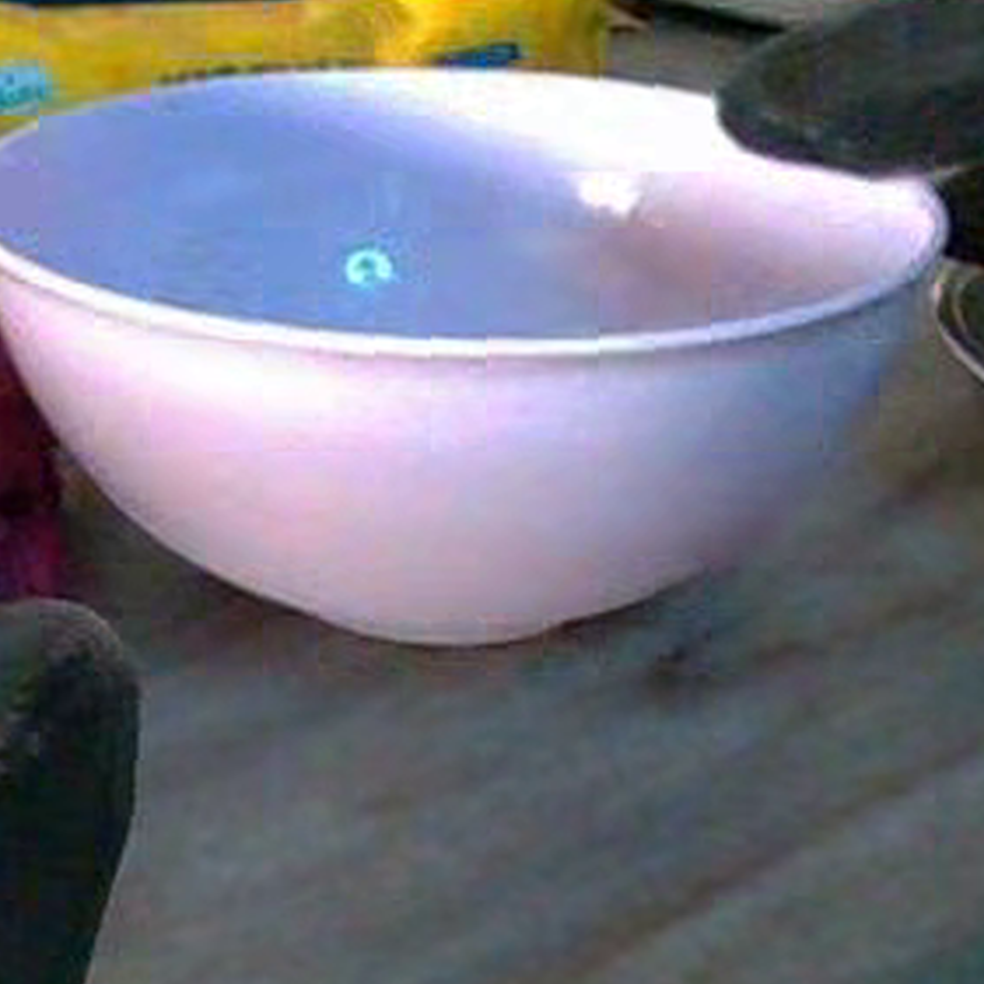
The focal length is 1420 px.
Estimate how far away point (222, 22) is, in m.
0.347
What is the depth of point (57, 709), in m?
0.083
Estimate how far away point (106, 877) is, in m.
0.091
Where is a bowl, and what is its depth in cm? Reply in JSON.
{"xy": [421, 376], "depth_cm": 16.6}
